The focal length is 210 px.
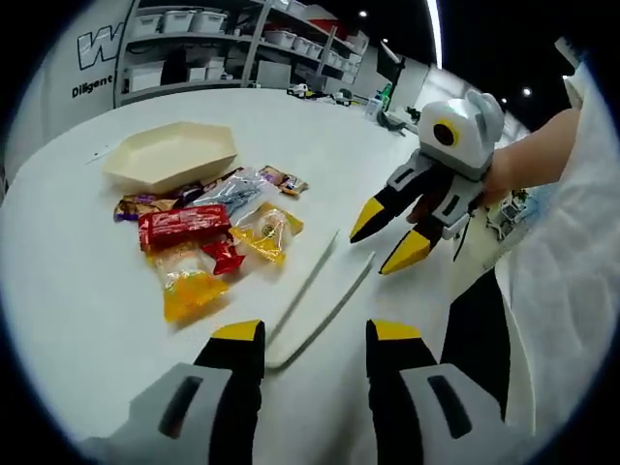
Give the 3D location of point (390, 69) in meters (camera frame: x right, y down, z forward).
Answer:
(0.780, -1.660, 1.487)

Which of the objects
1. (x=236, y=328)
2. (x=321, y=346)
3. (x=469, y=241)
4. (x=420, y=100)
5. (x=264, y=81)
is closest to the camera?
(x=236, y=328)

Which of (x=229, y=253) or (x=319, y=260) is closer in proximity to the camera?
(x=229, y=253)

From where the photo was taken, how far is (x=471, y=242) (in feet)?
7.205

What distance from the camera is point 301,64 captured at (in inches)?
109.76

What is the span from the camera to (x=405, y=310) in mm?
177

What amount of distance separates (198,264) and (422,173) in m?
0.221

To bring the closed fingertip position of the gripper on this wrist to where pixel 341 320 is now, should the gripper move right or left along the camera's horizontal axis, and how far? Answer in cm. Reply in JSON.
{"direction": "right", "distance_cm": 2.5}

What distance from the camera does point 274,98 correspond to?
813 mm

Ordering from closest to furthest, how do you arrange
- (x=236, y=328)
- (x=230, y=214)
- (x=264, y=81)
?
(x=236, y=328), (x=230, y=214), (x=264, y=81)

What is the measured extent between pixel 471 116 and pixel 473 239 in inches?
120.14

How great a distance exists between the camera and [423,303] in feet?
0.619

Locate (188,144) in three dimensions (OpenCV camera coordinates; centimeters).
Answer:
(-21.3, -14.7, 27.6)

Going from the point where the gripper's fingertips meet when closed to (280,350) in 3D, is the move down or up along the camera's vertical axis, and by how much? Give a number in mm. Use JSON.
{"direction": "down", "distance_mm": 32}

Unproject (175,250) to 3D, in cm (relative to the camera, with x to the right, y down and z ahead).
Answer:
(-11.0, 1.5, 13.5)

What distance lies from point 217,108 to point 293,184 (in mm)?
477

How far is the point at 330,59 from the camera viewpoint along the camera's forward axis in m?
2.704

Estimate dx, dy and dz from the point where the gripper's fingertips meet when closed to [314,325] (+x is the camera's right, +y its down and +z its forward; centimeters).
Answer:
(0.2, 2.1, 2.1)

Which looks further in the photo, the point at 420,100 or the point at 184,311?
the point at 420,100

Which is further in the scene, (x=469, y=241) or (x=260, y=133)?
(x=469, y=241)

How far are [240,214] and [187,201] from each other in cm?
6.5

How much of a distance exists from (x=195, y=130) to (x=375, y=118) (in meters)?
1.074

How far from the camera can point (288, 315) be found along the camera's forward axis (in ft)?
0.478

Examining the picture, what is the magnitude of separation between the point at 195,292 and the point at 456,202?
22.6cm

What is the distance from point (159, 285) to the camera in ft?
0.407

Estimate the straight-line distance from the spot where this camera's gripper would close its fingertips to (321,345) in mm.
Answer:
36

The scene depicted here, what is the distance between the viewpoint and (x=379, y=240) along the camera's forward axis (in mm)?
242
